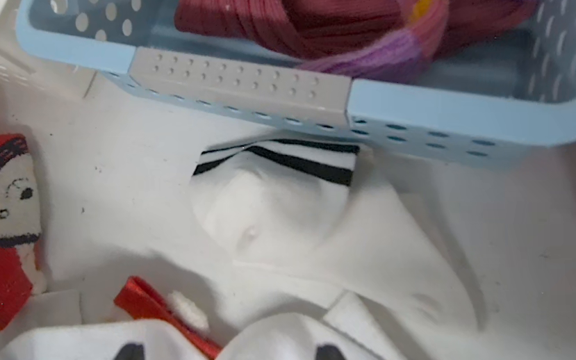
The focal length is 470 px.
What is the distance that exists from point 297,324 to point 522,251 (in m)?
0.093

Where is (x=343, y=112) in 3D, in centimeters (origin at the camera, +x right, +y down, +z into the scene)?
(1.6, -1.9, 14.3)

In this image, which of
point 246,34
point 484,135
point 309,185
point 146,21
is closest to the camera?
point 484,135

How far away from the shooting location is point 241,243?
0.663ft

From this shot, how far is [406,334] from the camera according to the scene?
0.678ft

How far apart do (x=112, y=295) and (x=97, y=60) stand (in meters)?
0.118

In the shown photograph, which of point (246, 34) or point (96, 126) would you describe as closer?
point (246, 34)

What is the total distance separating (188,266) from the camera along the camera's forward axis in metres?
0.229

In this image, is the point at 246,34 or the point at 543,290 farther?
the point at 246,34

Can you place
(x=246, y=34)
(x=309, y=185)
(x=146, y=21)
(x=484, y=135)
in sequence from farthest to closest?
(x=146, y=21) > (x=246, y=34) > (x=309, y=185) > (x=484, y=135)

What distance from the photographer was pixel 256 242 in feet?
0.645

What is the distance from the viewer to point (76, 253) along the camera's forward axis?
241mm

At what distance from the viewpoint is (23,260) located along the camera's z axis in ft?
0.733

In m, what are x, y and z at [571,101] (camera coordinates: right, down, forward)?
(0.071, -0.020, 0.130)

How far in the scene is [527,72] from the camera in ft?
0.674

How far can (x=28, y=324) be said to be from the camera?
8.96 inches

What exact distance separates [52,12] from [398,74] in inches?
5.85

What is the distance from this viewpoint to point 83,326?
0.622 feet

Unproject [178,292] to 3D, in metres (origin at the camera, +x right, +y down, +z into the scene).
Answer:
(-0.050, 0.046, 0.214)

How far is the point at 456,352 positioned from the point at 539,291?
0.125 ft

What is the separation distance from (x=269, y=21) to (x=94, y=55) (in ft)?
0.281

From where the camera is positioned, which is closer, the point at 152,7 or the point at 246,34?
the point at 246,34

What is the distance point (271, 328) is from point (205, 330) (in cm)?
3.0
